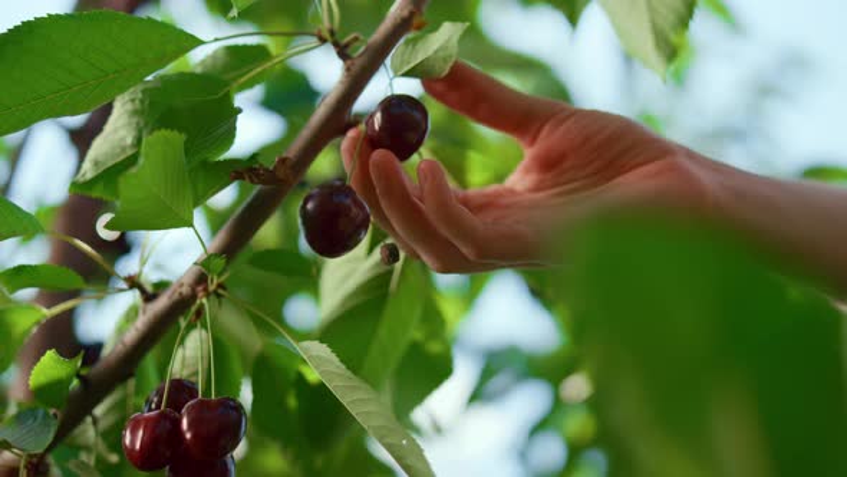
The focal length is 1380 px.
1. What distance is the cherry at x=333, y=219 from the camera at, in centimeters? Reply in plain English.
In this image, the depth of the cherry at x=333, y=219 is roughly 45.7 centimeters.
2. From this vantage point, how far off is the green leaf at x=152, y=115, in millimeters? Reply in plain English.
The green leaf at x=152, y=115 appears at a camera distance of 458 millimeters.
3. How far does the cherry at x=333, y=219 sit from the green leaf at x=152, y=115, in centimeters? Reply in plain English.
Taking depth into account, the green leaf at x=152, y=115 and the cherry at x=333, y=219 are 6.9 centimeters apart.
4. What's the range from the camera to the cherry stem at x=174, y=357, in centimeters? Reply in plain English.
The cherry stem at x=174, y=357 has a depth from the camera of 46.4 centimeters.
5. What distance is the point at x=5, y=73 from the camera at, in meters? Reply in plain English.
The point at x=5, y=73 has a depth from the camera of 0.427 meters.
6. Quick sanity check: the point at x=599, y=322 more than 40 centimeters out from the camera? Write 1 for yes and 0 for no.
0
